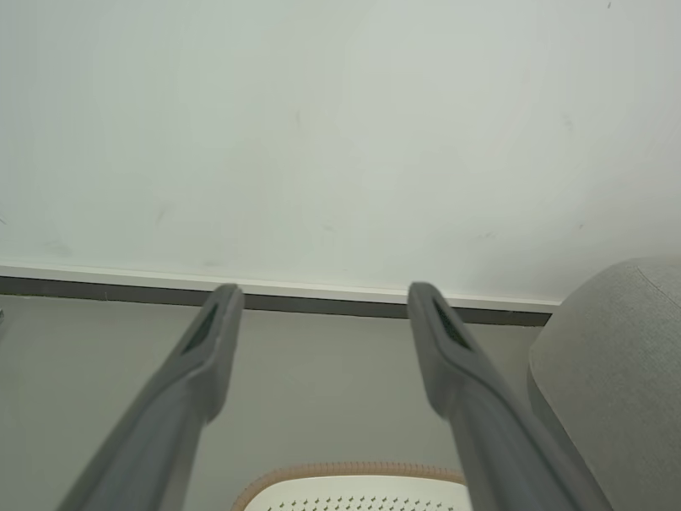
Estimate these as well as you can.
depth at the spot at (72, 4): 19.6 in.
nearer the camera, the spot at (202, 31) or the spot at (518, 84): The spot at (202, 31).
depth to the spot at (40, 213): 25.3 in.
distance camera to the spot at (181, 139): 24.1 in.
3D distance between the spot at (72, 4) and the spot at (518, 84): 24.6 in.
the spot at (199, 505) depth: 19.7 in.
